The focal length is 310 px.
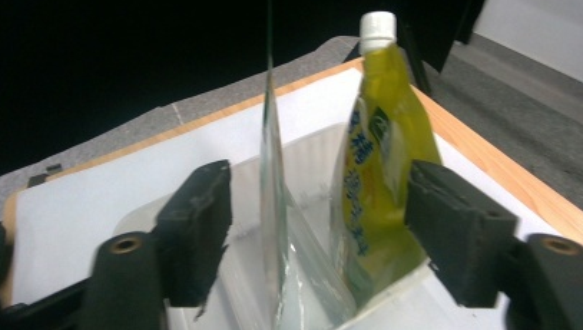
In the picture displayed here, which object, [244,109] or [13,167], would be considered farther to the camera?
[13,167]

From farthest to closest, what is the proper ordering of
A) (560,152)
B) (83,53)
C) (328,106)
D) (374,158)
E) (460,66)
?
(460,66), (560,152), (83,53), (328,106), (374,158)

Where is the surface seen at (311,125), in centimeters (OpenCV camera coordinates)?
(2.8, -5.4, 43.1)

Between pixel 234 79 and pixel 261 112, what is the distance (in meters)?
0.968

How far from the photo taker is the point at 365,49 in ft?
0.595

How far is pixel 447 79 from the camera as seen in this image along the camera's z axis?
1.493 m

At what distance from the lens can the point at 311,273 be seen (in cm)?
29.9

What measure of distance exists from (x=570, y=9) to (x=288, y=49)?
112.5 centimetres

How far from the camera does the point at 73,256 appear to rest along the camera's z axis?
33.0cm

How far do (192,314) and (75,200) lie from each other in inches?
8.53

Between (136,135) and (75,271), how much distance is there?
1182mm

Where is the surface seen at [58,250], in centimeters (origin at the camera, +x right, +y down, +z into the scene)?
(-25.2, 9.2, 33.5)

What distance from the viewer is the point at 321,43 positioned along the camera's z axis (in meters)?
1.480

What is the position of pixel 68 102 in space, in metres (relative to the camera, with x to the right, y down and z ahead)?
(-0.784, -0.219, 1.088)

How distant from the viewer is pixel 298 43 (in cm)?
139.9

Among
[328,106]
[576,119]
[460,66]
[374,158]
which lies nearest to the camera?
[374,158]

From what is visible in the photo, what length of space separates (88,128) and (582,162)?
186.4 cm

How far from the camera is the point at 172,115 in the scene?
144.7 centimetres

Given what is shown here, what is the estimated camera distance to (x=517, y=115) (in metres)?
1.310

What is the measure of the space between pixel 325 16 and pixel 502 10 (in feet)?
2.737

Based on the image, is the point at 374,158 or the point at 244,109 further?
the point at 244,109

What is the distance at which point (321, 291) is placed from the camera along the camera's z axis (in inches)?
11.33
